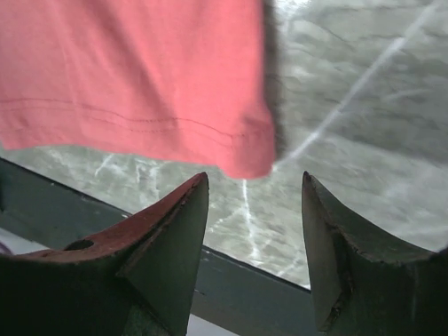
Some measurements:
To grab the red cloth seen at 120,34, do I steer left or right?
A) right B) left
B) left
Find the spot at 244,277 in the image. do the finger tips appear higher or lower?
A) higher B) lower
A) higher
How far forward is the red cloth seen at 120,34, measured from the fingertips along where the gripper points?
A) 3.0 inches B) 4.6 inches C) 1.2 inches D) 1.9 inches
A) 3.0 inches
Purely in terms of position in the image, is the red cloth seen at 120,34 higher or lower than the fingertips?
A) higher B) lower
A) higher
